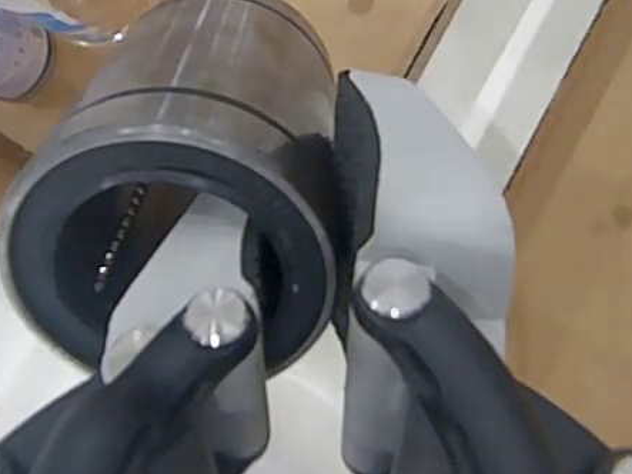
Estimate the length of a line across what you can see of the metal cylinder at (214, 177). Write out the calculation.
Actual size ≈ 4.9 cm
Endpoints: (21, 172), (340, 181)
Size in the image = √((340 − 21)² + (181 − 172)²) = 319 px
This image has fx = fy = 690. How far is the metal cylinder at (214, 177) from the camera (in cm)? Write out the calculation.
Depth = focal length × actual size ÷ size in the image = 690 × 4.9 ÷ 319 = 10.6 cm
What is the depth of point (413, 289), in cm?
8.5
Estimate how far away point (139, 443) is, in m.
0.07
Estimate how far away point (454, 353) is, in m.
0.08
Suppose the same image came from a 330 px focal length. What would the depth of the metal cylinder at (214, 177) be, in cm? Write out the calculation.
Depth = focal length × actual size ÷ size in the image = 330 × 4.9 ÷ 319 = 5.1 cm
